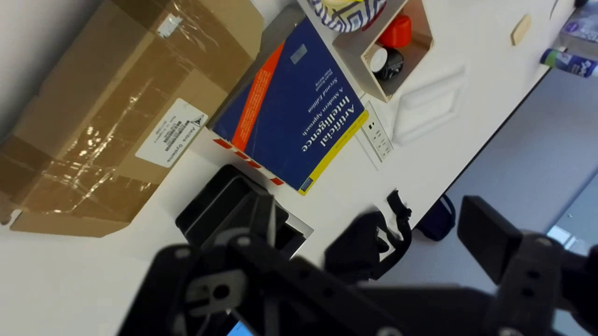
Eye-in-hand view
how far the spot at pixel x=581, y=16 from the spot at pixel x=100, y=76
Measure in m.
Close to 1.379 meters.
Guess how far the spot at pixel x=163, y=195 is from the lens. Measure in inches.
18.7 inches.
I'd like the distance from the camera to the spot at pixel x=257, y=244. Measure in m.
About 0.113 meters.
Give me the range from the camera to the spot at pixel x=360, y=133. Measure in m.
Around 0.689 meters.
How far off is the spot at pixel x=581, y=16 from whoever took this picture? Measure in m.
It's 1.082 meters away.
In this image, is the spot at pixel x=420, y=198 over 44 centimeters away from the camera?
Yep.
